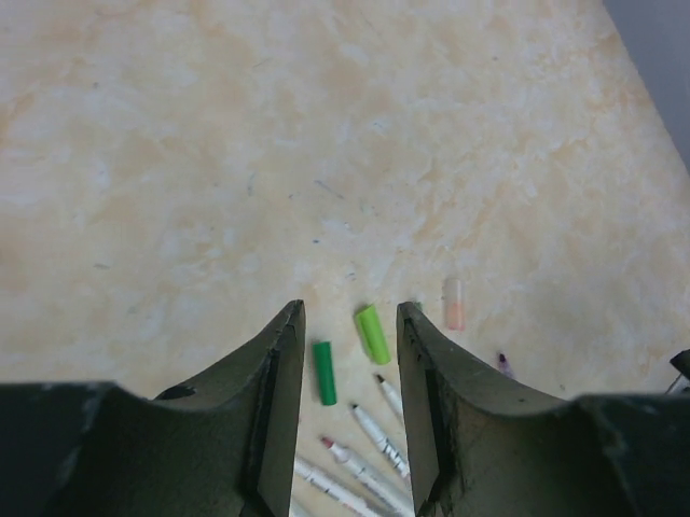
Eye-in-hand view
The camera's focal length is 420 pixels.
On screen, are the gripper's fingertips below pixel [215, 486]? no
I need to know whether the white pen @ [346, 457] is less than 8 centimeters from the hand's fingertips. no
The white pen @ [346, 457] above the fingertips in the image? no
